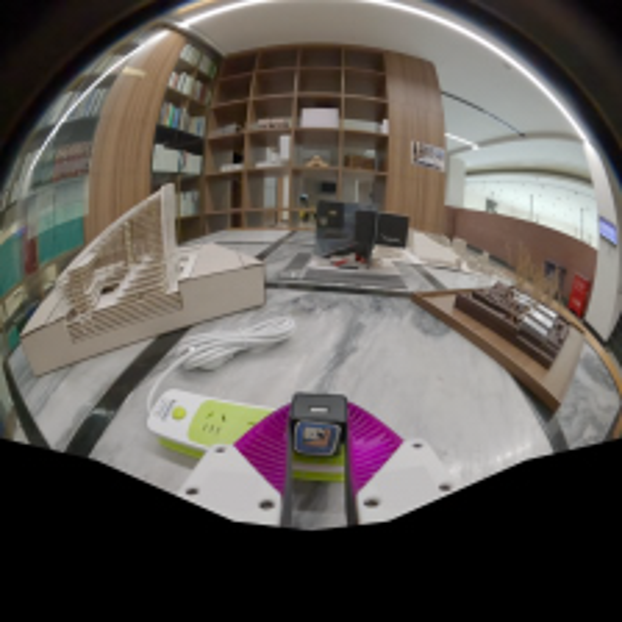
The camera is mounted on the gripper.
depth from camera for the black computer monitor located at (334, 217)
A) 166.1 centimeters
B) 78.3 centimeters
B) 78.3 centimeters
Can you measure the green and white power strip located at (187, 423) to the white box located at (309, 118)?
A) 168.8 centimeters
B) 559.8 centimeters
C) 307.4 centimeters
C) 307.4 centimeters
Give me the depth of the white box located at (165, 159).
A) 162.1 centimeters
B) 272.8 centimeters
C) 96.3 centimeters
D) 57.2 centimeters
A) 162.1 centimeters
